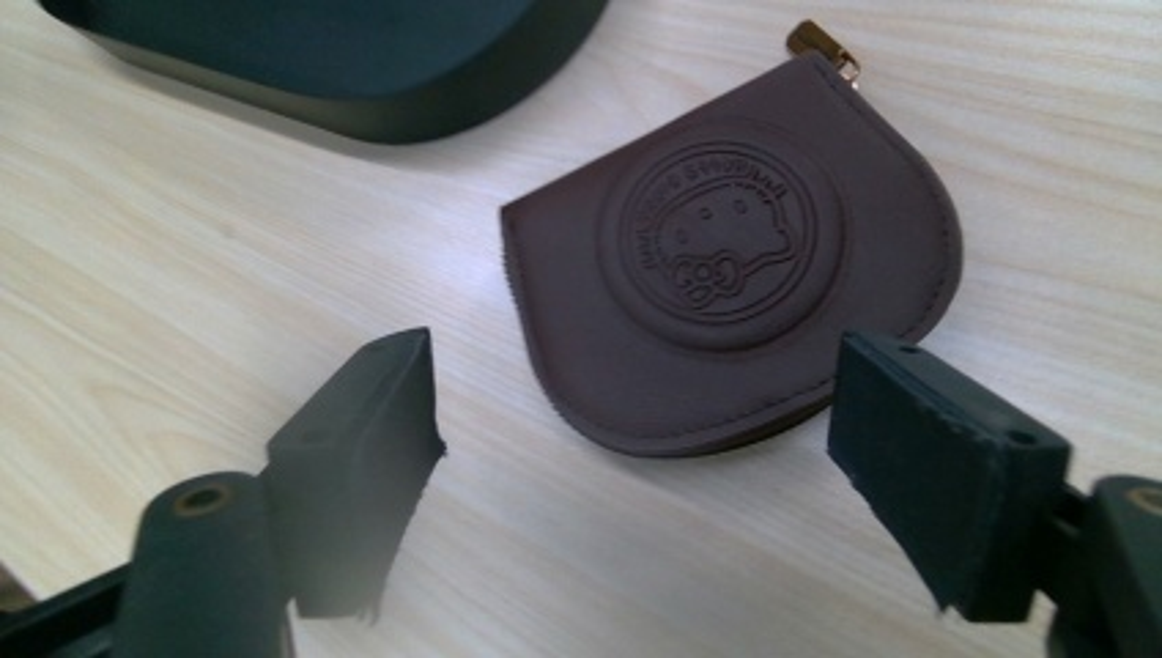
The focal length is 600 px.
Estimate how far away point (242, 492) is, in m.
0.065
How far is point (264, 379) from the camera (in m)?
0.210
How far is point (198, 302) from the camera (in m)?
0.228
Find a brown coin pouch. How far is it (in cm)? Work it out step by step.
Position in the image: (752, 237)
Endpoints: (539, 370), (933, 171)
Size in the image = sqrt((933 - 539)^2 + (370 - 171)^2) = 441 px
True size: about 10.5 cm
Depth = focal length * true size / size in the image = 600 * 10.5 / 441 = 14.3 cm
